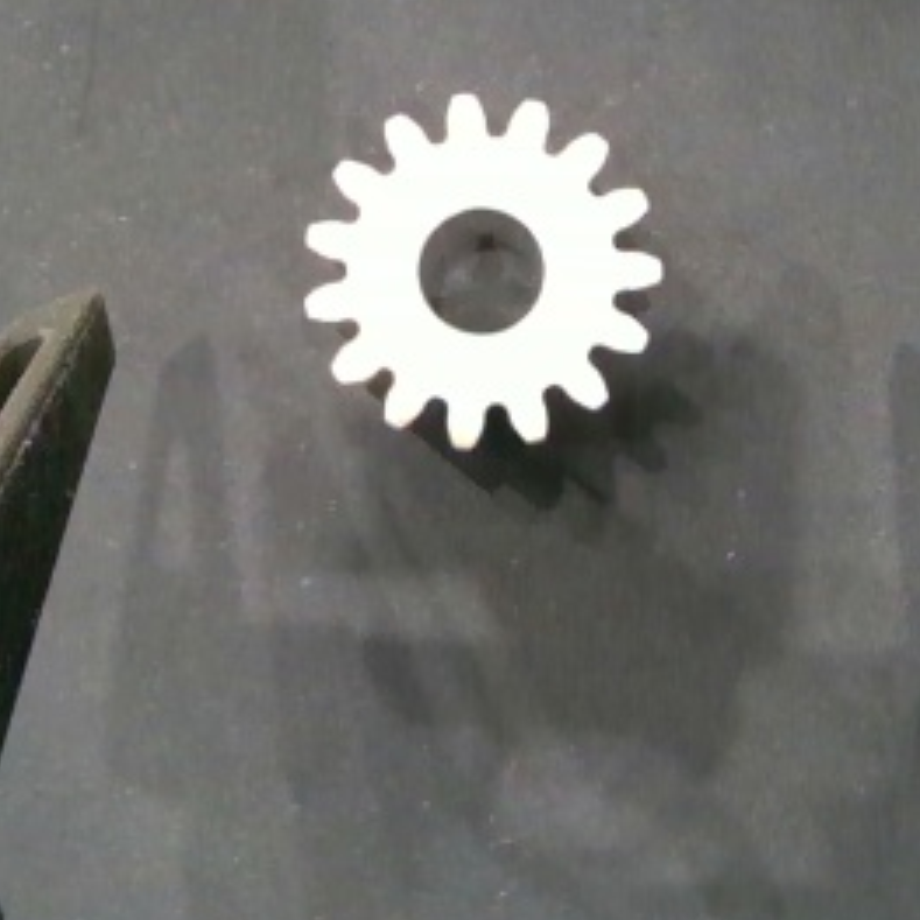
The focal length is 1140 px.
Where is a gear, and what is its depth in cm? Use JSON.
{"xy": [470, 173], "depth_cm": 13.4}
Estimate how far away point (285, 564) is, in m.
0.16
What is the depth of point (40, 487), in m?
0.10
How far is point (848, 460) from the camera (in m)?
0.15
